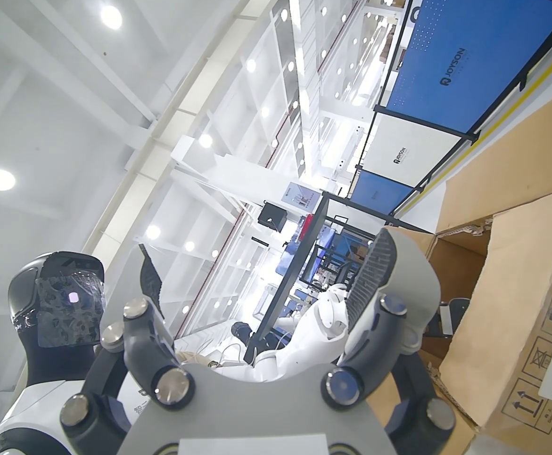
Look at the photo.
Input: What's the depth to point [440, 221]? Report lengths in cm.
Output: It's about 44.9 centimetres away.
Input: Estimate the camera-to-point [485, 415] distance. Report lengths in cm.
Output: Looks like 18.0 centimetres.
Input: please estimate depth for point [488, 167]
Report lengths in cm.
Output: Around 32.4 centimetres.
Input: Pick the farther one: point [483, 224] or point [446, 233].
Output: Point [446, 233] is deeper.
